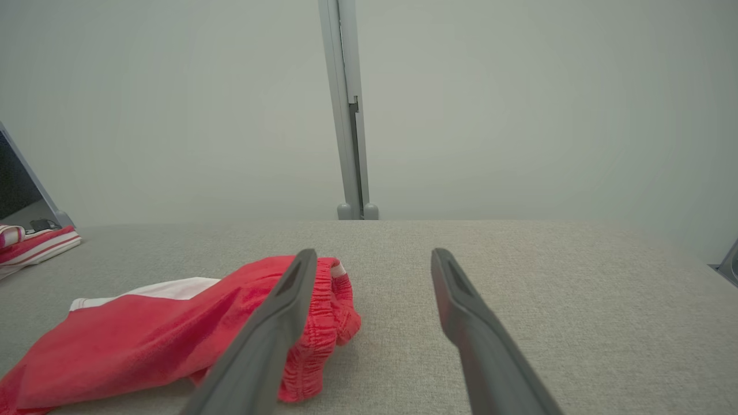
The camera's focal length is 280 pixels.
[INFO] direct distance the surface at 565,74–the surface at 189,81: 81.3 centimeters
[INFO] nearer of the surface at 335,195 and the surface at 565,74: The surface at 565,74
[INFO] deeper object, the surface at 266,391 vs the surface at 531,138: The surface at 531,138
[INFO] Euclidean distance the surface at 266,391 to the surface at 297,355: 11.4 centimeters
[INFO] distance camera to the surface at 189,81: 65.0 centimeters
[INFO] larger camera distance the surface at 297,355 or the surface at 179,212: The surface at 179,212
